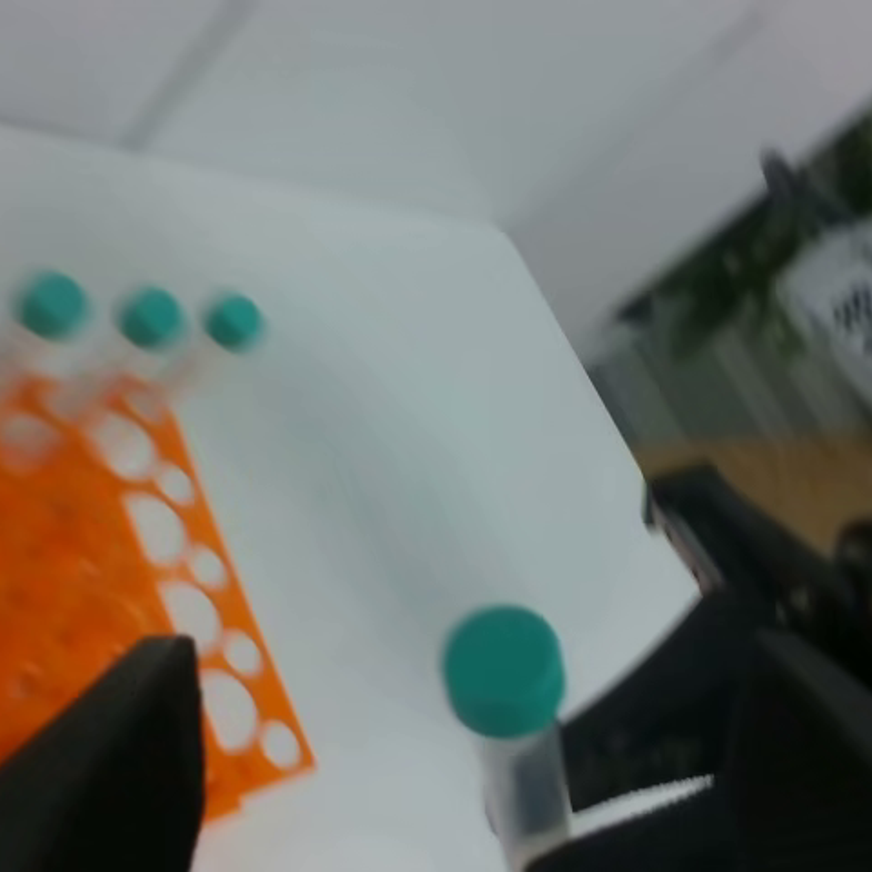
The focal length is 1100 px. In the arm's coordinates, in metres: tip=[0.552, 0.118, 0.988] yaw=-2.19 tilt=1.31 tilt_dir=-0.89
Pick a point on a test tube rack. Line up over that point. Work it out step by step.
Test tube rack: at (11, 565)
Where the gripper would land: left of the image
Offset right in the image ≈ 0.026 m
Offset up in the image ≈ 0.174 m
Image right, in the arm's axes = (cos(yaw), sin(yaw)) = (cos(-2.19), sin(-2.19)) = (-0.580, -0.814)
Image up, in the arm's axes = (-sin(yaw), cos(yaw)) = (0.814, -0.580)
Move = offset right × image right + offset up × image up = 0.026 × (-0.580, -0.814) + 0.174 × (0.814, -0.580) = (0.127, -0.122) m
Target = tip + move = (0.552, 0.118) + (0.127, -0.122) = (0.679, -0.004) m
Length of the move = √(0.127² + (-0.122)²) = 0.176 m
Lined up to begin with (within 0.02 m)? 0.176 ≥ 0.02, so no
